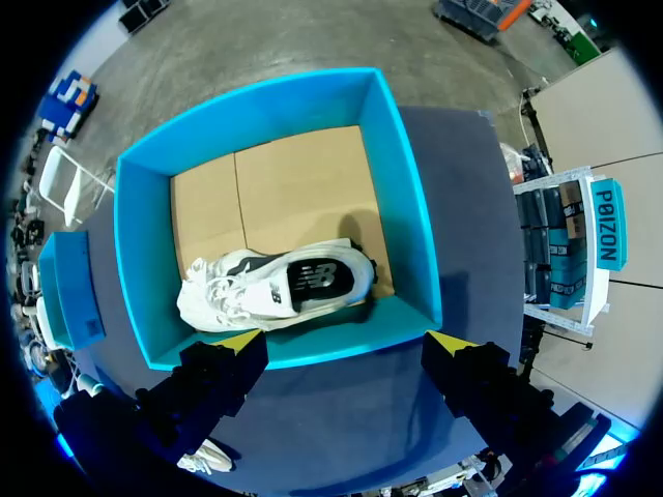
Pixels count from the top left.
1. Kindly provide the distance between the surface at 231,177 and the surface at 202,170.
[A] 9.8 cm
[B] 6.5 cm
B
2. is the camera less than 50 cm away from the surface at 382,182
[A] Yes
[B] No
A
3. which one closer to camera, the surface at 202,170 or the surface at 467,105?
[A] the surface at 467,105
[B] the surface at 202,170
B
4. Let me know the depth of the surface at 265,139.
[A] 57.4 cm
[B] 15.1 cm
[C] 29.4 cm
[D] 7.7 cm
C
